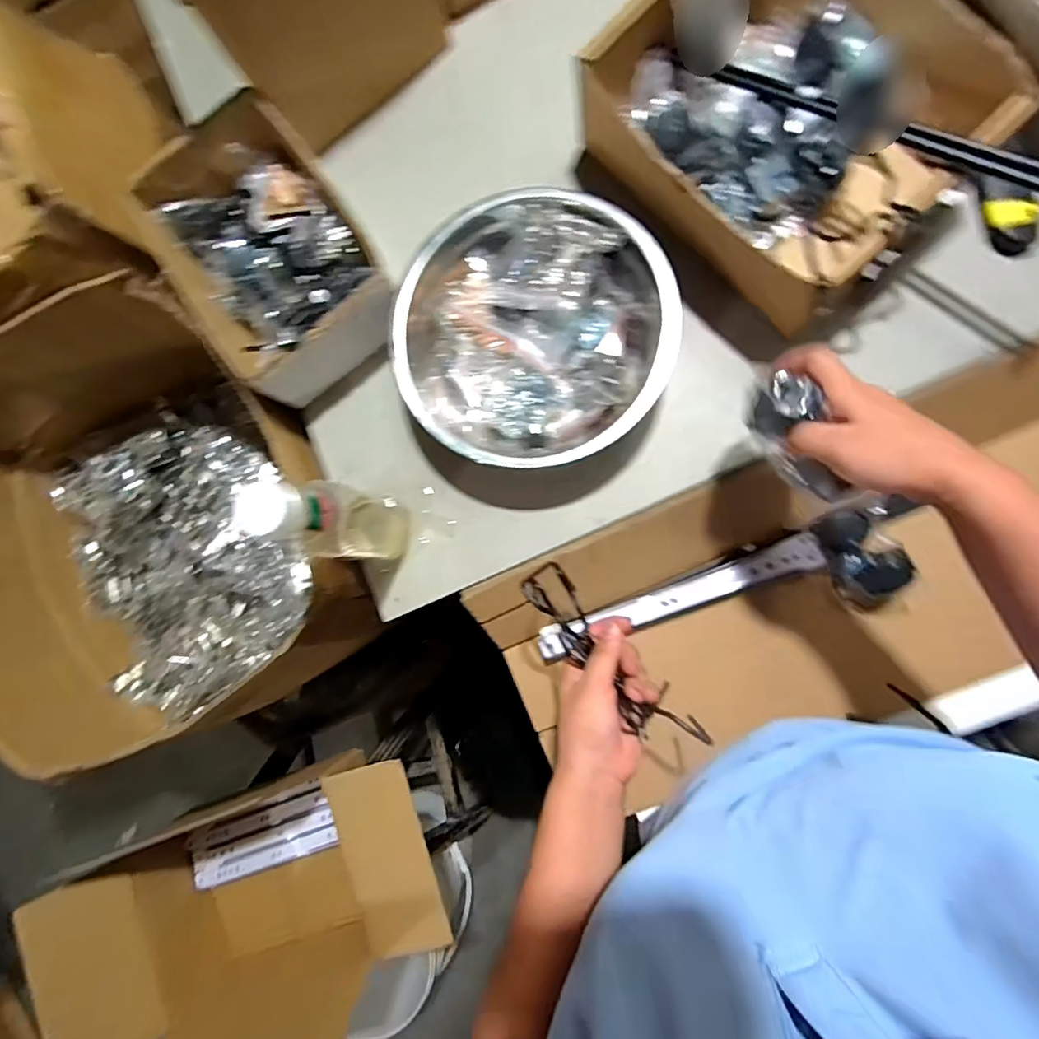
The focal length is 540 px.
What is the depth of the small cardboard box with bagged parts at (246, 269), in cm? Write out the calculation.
Edges: (186, 130), (345, 377)
Actual span ≈ 29.8 cm
Apparent span = √((345 − 186)² + (377 − 130)²) = 294 px
Depth = focal length × actual span / apparent span = 540 × 29.8 / 294 = 54.7 cm
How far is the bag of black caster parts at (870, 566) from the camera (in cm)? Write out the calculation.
Edges: (829, 512), (889, 601)
Actual span ≈ 10.8 cm
Apparent span = √((889 − 829)² + (601 − 512)²) = 107 px
Depth = focal length × actual span / apparent span = 540 × 10.8 / 107 = 54.5 cm
